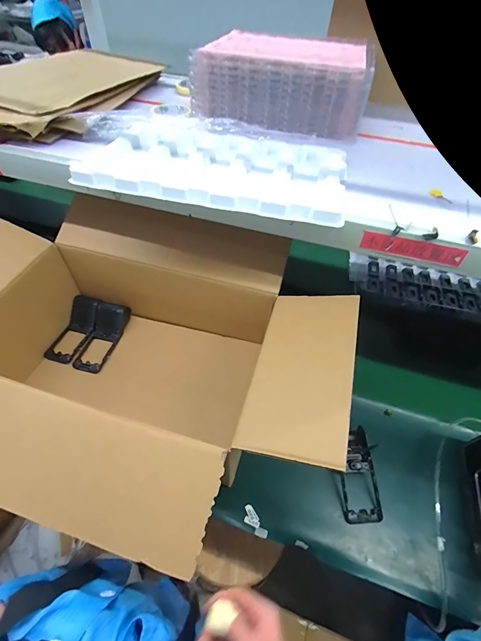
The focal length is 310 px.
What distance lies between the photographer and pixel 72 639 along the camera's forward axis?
33.0 cm

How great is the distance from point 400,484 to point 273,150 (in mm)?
737

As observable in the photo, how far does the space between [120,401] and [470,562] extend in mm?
756

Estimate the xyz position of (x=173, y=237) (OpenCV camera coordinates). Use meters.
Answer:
(-0.153, -0.189, 0.711)

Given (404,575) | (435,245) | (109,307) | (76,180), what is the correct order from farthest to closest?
(109,307) > (404,575) > (76,180) > (435,245)

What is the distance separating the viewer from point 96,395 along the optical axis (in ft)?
2.29

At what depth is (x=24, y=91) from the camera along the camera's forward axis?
2.173 feet

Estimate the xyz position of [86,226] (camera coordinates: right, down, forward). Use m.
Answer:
(-0.346, -0.211, 0.700)

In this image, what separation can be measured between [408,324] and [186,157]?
2.581 ft

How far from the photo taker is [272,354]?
0.53m

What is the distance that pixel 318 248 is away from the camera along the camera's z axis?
4.108 ft

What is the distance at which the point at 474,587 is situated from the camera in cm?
61.8

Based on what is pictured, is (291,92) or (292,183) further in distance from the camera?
(291,92)

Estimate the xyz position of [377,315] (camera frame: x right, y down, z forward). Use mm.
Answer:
(427, -15, 974)

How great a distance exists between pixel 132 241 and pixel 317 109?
47.4 centimetres

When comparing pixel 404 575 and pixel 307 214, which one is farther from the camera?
pixel 404 575

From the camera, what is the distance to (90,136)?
0.61m

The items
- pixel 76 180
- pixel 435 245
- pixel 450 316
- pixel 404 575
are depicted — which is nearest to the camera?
pixel 435 245

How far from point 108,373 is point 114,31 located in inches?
42.31

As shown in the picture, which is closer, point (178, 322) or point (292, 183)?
point (292, 183)

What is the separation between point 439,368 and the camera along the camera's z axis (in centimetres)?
95.5

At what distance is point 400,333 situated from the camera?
96.5cm

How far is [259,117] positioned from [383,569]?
0.93 meters
